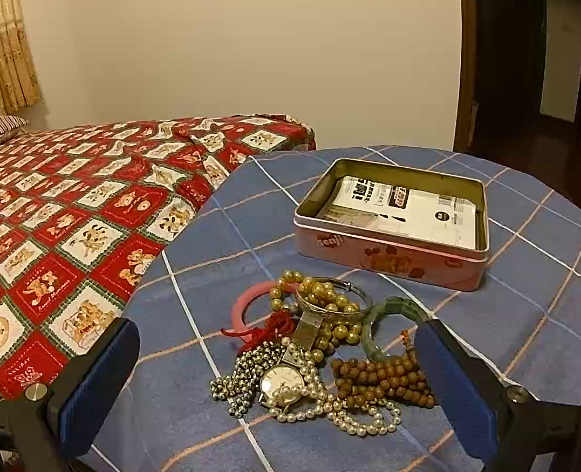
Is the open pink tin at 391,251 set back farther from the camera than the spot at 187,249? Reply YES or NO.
NO

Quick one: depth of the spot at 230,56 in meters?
1.50 m

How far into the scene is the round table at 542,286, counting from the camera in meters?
0.27 m

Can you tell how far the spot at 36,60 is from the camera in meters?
1.48 m

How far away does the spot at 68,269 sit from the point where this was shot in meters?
0.35 m

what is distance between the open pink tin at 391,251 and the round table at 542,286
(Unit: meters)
0.18 m

